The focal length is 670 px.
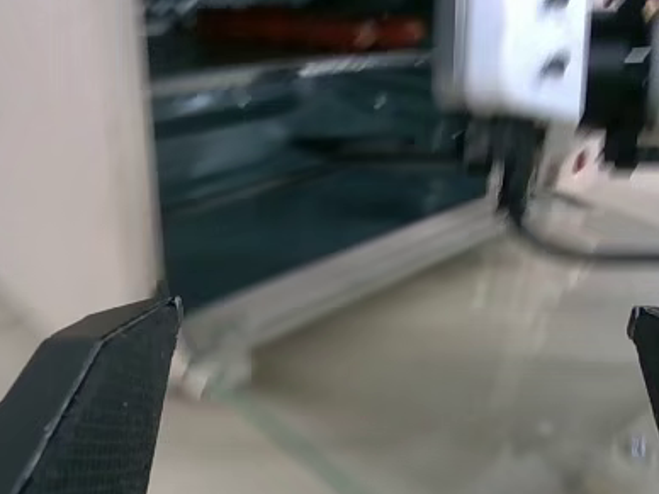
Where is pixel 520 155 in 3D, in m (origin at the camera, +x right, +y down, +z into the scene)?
(0.072, -0.034, 0.250)

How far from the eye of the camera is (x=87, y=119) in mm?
213

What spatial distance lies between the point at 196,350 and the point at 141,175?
0.208 feet

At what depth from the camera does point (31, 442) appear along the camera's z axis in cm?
6.2

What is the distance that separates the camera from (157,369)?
91 mm

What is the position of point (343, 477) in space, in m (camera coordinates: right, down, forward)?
(0.005, 0.083, 0.237)

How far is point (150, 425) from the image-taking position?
0.089 meters

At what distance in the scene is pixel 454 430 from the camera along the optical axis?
259 mm

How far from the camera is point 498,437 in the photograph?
0.255m

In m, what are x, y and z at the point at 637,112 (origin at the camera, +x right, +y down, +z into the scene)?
(0.113, -0.049, 0.243)

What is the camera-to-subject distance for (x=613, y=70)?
0.237m

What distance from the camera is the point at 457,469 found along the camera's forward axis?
0.788 ft

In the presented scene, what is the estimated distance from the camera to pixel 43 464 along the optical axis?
0.199 ft
